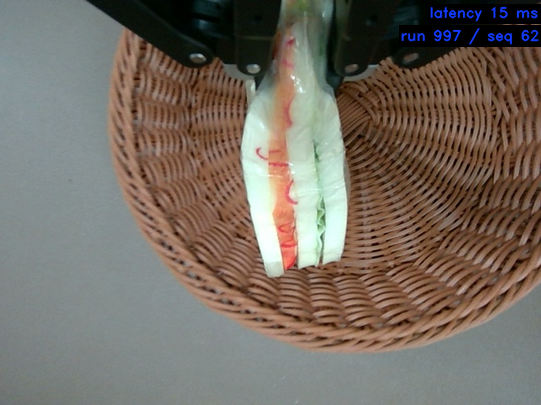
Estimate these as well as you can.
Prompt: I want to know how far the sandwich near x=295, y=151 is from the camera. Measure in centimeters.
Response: 14.3cm.

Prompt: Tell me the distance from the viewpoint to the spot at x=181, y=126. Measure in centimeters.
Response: 23.4cm.

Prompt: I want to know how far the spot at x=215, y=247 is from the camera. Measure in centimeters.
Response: 21.2cm.

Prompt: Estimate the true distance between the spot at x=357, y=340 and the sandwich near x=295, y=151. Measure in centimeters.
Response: 11.3cm.

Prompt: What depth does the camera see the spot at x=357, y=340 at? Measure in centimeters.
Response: 18.1cm.

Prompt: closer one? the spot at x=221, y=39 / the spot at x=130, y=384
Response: The spot at x=221, y=39.

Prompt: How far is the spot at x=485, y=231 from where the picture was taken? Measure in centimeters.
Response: 20.8cm.

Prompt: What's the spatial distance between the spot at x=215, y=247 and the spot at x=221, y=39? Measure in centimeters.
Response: 13.6cm.

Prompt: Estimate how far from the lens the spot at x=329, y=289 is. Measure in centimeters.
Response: 21.2cm.

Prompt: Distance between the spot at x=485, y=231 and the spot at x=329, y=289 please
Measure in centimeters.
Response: 10.7cm.

